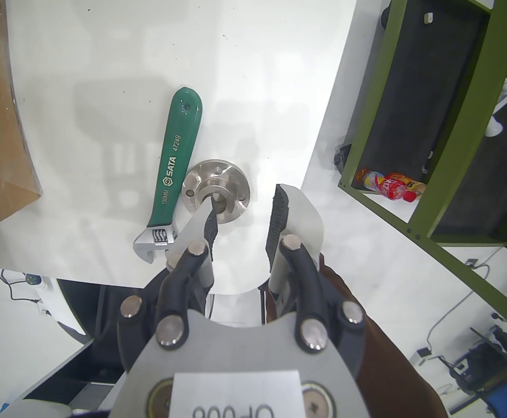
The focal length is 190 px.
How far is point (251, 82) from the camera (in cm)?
13.1
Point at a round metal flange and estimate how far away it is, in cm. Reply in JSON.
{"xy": [219, 179], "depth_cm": 15.2}
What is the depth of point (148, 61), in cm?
12.1
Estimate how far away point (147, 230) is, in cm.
16.6
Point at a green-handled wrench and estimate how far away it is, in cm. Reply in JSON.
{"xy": [185, 111], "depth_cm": 12.9}
